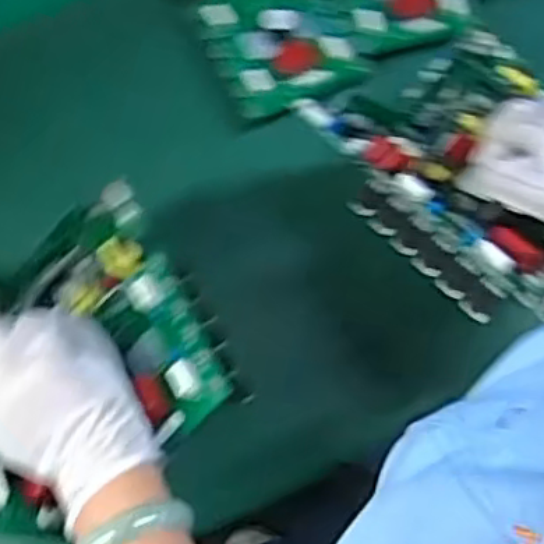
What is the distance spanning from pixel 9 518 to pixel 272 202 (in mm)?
378

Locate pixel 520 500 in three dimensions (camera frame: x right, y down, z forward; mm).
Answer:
(87, 79, 304)

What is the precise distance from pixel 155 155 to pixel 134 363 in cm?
29.1

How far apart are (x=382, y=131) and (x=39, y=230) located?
15.37 inches

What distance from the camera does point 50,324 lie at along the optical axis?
0.54 metres

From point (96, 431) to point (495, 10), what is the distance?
562mm

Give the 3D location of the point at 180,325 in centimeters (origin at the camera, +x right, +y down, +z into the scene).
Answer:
(-6.1, 3.5, 58.2)

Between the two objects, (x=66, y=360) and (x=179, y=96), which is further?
(x=179, y=96)

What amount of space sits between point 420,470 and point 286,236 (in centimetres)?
43.0

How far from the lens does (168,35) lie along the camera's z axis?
31.77 inches

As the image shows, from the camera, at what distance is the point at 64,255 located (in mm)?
657

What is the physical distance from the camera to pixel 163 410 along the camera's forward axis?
1.832 ft

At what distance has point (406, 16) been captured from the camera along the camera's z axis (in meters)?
0.80

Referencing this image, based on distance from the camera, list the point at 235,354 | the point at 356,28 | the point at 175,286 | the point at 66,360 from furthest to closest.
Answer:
the point at 356,28 → the point at 235,354 → the point at 175,286 → the point at 66,360

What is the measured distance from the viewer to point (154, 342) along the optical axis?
1.911 ft

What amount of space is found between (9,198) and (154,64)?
20.7 centimetres

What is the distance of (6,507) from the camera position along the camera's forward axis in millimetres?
519

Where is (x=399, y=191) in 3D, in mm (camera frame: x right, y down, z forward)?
(89, -56, 584)

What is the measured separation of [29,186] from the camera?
87.1 cm

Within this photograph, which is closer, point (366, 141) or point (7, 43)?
point (366, 141)

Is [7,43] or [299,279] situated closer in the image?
[299,279]

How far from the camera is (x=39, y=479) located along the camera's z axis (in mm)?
530

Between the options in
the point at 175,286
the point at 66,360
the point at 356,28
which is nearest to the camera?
the point at 66,360
